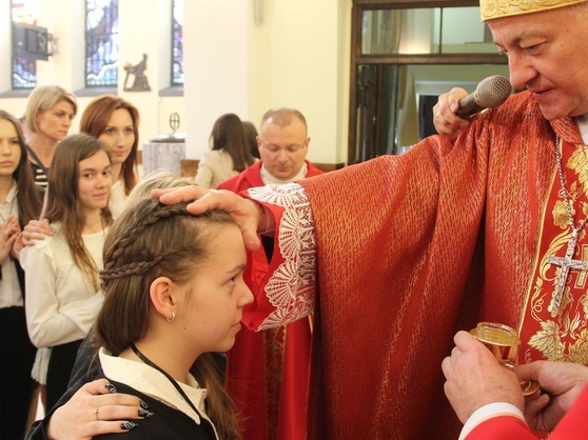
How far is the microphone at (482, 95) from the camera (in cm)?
159.6
